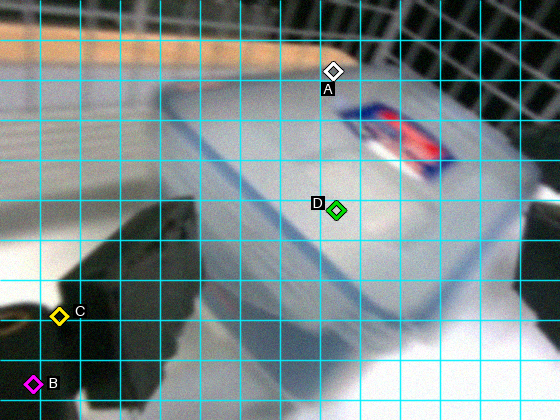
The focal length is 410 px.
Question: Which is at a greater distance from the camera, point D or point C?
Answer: point D

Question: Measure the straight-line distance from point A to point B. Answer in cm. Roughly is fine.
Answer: 20

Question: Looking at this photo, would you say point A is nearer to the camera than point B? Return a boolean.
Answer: false

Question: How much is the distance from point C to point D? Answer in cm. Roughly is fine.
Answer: 9

